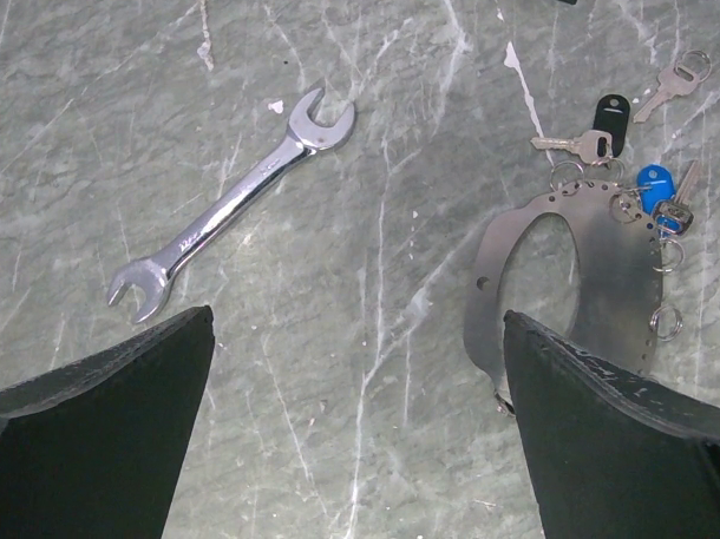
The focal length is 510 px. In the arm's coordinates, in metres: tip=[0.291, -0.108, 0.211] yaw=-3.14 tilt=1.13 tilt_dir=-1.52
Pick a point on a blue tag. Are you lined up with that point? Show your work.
Blue tag: pixel (655, 182)
Going straight down, the gripper lands at: (398, 355)
Offset right in the picture ≈ 0.173 m
Offset up in the picture ≈ 0.115 m
Picture right, in the arm's axes = (cos(yaw), sin(yaw)) = (cos(-3.14), sin(-3.14)) = (-1.000, -0.002)
Picture up, in the arm's axes = (-sin(yaw), cos(yaw)) = (0.002, -1.000)
Move = offset right × picture right + offset up × picture up = 0.173 × (-1.000, -0.002) + 0.115 × (0.002, -1.000) = (-0.173, -0.115) m
Goal = tip + move = (0.291, -0.108) + (-0.173, -0.115) = (0.118, -0.223) m
Distance to move = √((-0.173)² + (-0.115)²) = 0.208 m
Lined up (within 0.02 m)? 0.208 ≥ 0.02, so no
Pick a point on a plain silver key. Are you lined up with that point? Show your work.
Plain silver key: pixel (582, 146)
Going straight down, the gripper lands at: (398, 355)
Offset right in the picture ≈ 0.127 m
Offset up in the picture ≈ 0.143 m
Picture right, in the arm's axes = (cos(yaw), sin(yaw)) = (cos(-3.14), sin(-3.14)) = (-1.000, -0.002)
Picture up, in the arm's axes = (-sin(yaw), cos(yaw)) = (0.002, -1.000)
Move = offset right × picture right + offset up × picture up = 0.127 × (-1.000, -0.002) + 0.143 × (0.002, -1.000) = (-0.127, -0.143) m
Goal = tip + move = (0.291, -0.108) + (-0.127, -0.143) = (0.164, -0.251) m
Distance to move = √((-0.127)² + (-0.143)²) = 0.191 m
Lined up (within 0.02 m)? 0.191 ≥ 0.02, so no
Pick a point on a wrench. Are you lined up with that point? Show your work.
Wrench: pixel (151, 273)
Going straight down, the gripper lands at: (398, 355)
Offset right in the picture ≈ -0.179 m
Offset up in the picture ≈ 0.056 m
Picture right, in the arm's axes = (cos(yaw), sin(yaw)) = (cos(-3.14), sin(-3.14)) = (-1.000, -0.002)
Picture up, in the arm's axes = (-sin(yaw), cos(yaw)) = (0.002, -1.000)
Move = offset right × picture right + offset up × picture up = -0.179 × (-1.000, -0.002) + 0.056 × (0.002, -1.000) = (0.179, -0.056) m
Goal = tip + move = (0.291, -0.108) + (0.179, -0.056) = (0.470, -0.164) m
Distance to move = √(0.179² + (-0.056)²) = 0.188 m
Lined up (within 0.02 m)? 0.188 ≥ 0.02, so no
